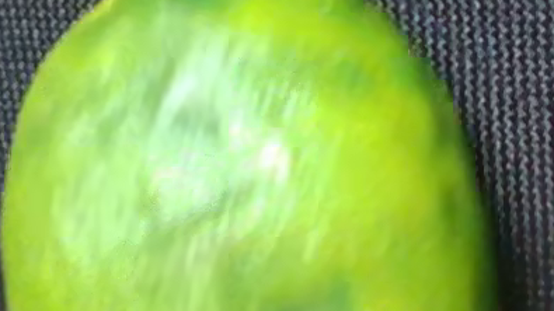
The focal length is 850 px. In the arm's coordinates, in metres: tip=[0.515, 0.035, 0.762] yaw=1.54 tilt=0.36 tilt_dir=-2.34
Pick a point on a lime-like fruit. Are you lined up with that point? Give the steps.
Lime-like fruit: at (243, 163)
Spot straight below the gripper: (249, 248)
Error right in the image: about 0.005 m
Error up in the image: about 0.021 m
Image right, in the arm's axes = (cos(yaw), sin(yaw)) = (cos(1.54), sin(1.54)) = (0.031, 1.000)
Image up, in the arm's axes = (-sin(yaw), cos(yaw)) = (-1.000, 0.031)
Move = error right * image right + error up * image up = 0.005 * (0.031, 1.000) + 0.021 * (-1.000, 0.031) = (-0.021, 0.006) m
Target = tip + move = (0.515, 0.035) + (-0.021, 0.006) = (0.494, 0.041) m
Length of the move = sqrt((-0.021)^2 + 0.006^2) = 0.022 m
Lined up (within 0.02 m)? 0.022 >= 0.02, so no
